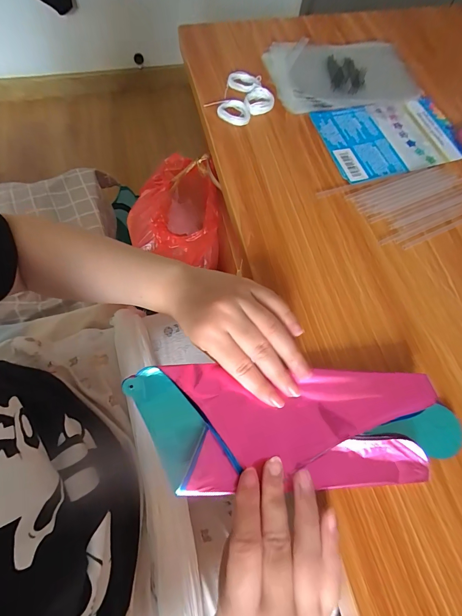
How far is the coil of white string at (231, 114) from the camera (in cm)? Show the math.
Edges: (216, 113), (250, 113)
Physical size ~ 4.2 cm
Apparent size = 250 - 216 = 34 px
Focal length ~ 300 px
Distance from the camera = focal length * physical size / apparent size = 300 * 4.2 / 34 = 37.1 cm
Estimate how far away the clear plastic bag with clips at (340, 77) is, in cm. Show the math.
Edges: (271, 80), (404, 66)
Physical size ~ 18.7 cm
Apparent size = sqrt((404 - 271)**2 + (80 - 66)**2) = 134 px
Distance from the camera = focal length * physical size / apparent size = 300 * 18.7 / 134 = 41.9 cm
